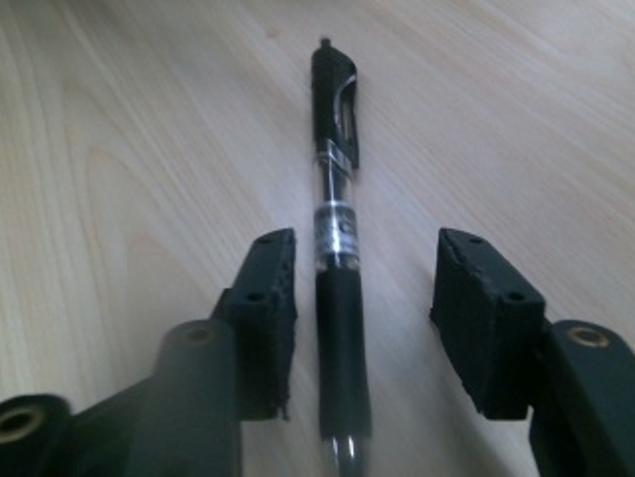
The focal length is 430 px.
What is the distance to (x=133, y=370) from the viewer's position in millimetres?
110

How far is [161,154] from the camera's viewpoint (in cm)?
14.6

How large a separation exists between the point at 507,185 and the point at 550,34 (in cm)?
7.6

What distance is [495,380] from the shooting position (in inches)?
2.49

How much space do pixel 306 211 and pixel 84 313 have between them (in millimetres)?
68

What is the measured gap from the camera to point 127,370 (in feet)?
0.36

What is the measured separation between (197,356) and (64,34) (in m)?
0.19

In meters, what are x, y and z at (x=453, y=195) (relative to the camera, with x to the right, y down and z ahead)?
(0.040, -0.013, 0.127)

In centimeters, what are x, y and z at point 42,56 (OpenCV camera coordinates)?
(-11.4, -7.6, 18.1)

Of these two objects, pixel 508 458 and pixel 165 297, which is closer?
pixel 508 458

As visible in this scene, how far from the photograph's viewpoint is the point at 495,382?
0.06 meters

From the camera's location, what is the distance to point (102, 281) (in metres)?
0.12

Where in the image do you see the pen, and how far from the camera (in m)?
(336, 239), 0.102 m

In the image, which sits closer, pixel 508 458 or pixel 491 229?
pixel 508 458

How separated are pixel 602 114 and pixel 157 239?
0.481ft

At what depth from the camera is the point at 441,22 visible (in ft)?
0.55

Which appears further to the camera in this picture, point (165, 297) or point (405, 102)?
point (405, 102)

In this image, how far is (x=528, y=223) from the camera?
4.74 inches
